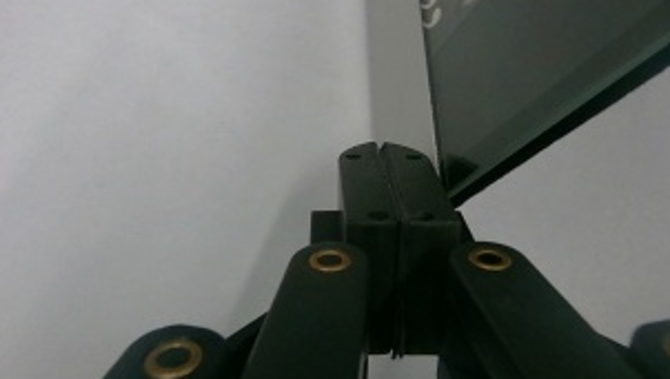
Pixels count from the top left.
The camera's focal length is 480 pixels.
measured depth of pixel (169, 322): 0.11m
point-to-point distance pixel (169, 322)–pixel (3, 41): 0.09m
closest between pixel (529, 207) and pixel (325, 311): Pixel (325, 311)
